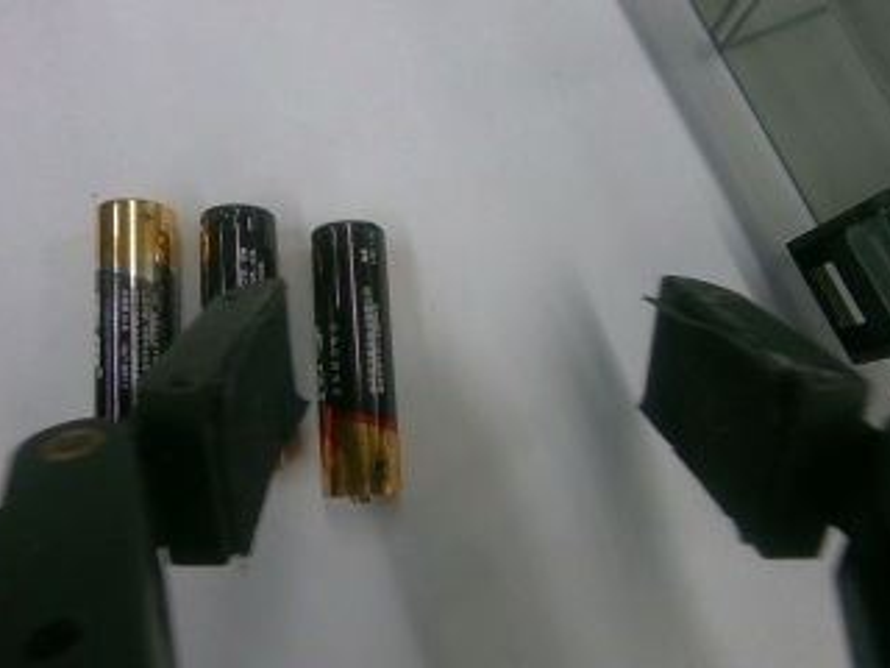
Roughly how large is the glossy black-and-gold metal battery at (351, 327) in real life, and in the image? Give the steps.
Physical span ≈ 4.9 cm
Edge pixels: (344, 224), (363, 499)
Span in pixels = √((363 - 344)² + (499 - 224)²) = 276 px
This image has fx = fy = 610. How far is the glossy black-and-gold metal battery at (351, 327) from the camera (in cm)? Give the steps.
Distance = focal length · physical span / span in pixels = 610 · 4.9 / 276 = 10.8 cm
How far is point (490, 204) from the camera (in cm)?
12.4
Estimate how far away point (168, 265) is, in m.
0.11
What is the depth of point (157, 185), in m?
0.12
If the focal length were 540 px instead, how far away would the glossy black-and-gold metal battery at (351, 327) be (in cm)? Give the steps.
Distance = focal length · physical span / span in pixels = 540 · 4.9 / 276 = 9.6 cm
